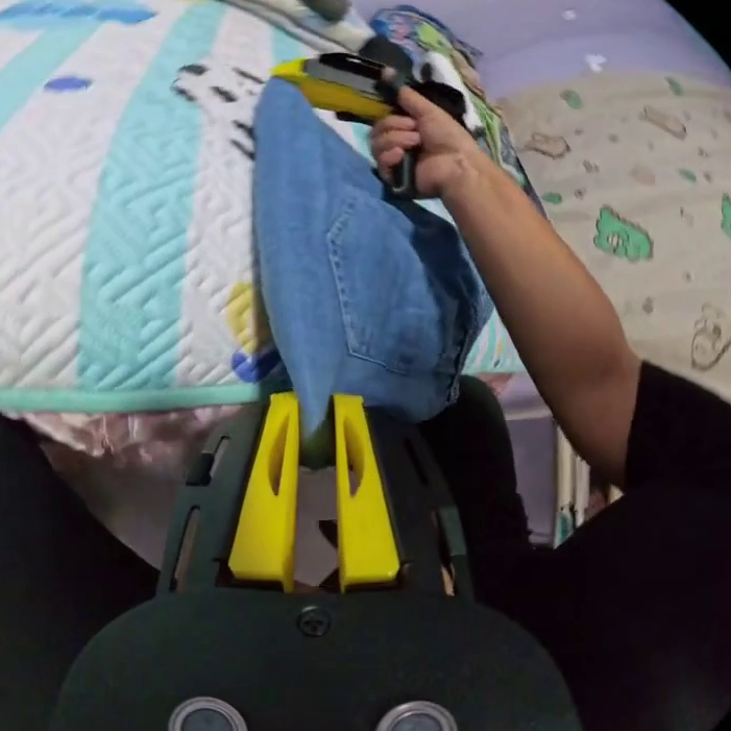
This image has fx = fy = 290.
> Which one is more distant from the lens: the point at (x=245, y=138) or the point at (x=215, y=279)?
the point at (x=245, y=138)
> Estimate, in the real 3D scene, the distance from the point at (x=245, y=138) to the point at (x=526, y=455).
~49.5 inches
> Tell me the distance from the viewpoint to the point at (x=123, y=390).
~6.0 inches
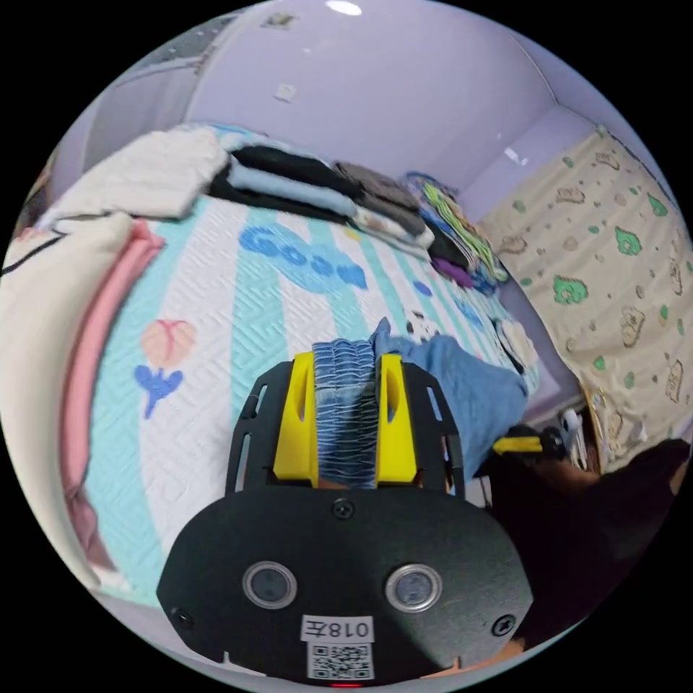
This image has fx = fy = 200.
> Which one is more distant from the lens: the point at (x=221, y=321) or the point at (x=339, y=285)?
the point at (x=339, y=285)
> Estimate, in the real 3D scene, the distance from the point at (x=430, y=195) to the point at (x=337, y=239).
~51.5 inches
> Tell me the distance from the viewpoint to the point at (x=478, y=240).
~40.5 inches
